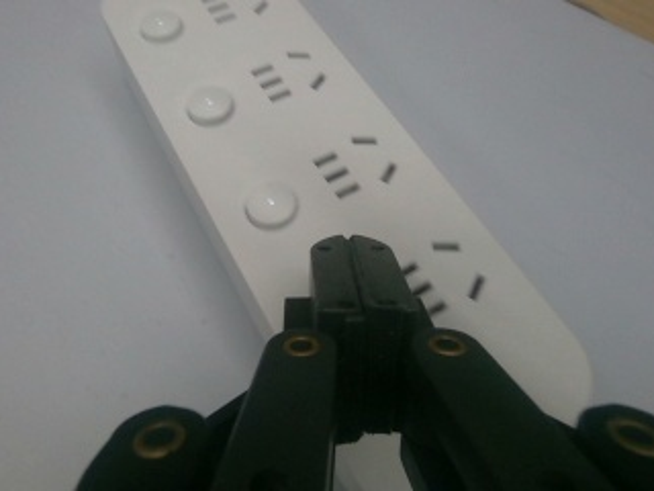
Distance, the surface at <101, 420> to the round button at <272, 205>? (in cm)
roughly 8.2 cm

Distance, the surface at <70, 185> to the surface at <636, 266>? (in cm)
roughly 20.9 cm

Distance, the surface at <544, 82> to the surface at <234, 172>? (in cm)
roughly 15.2 cm

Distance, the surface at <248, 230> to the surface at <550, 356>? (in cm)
roughly 8.5 cm

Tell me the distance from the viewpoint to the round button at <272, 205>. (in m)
Approximately 0.126 m.

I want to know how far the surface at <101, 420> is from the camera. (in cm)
12.7 cm or so.

